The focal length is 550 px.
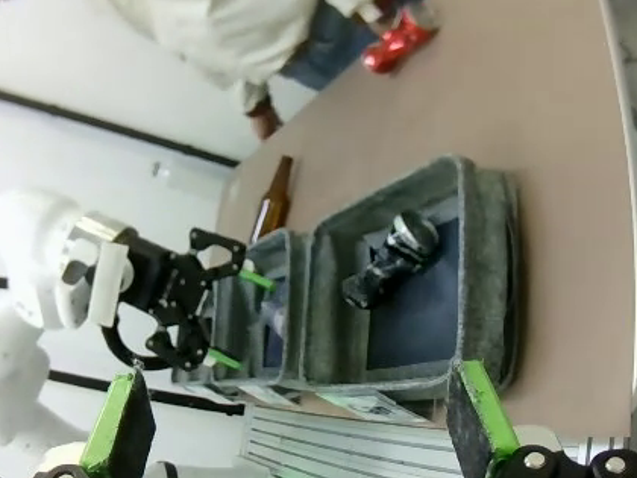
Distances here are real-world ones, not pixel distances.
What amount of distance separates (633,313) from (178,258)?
0.432 m

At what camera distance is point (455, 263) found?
580 mm

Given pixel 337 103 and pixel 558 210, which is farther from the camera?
pixel 337 103

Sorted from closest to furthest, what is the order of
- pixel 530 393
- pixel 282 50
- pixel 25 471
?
1. pixel 530 393
2. pixel 282 50
3. pixel 25 471

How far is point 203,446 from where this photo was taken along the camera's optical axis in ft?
5.438

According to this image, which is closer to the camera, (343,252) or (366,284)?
(366,284)

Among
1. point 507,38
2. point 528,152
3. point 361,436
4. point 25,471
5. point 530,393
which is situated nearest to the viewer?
point 530,393

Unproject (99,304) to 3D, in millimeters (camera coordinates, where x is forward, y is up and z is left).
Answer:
(489, -63, 206)

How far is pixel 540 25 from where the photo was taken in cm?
54.3

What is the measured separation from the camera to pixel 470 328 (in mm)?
460

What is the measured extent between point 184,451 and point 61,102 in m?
1.277

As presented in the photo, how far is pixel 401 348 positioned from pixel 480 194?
219 mm

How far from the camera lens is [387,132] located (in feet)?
2.595

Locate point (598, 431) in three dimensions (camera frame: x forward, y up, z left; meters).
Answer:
(0.380, -0.153, -0.223)

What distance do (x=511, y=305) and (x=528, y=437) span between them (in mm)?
404

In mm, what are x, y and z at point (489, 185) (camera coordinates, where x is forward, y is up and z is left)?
(516, 51, -166)

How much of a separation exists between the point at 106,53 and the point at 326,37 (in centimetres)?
98.1

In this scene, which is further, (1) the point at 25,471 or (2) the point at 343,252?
(1) the point at 25,471

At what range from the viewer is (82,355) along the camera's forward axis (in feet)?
5.077

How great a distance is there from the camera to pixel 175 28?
3.086 feet

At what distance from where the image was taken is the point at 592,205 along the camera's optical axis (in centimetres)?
44.4

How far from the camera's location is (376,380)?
65.5 cm

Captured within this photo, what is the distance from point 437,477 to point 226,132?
1.499 meters
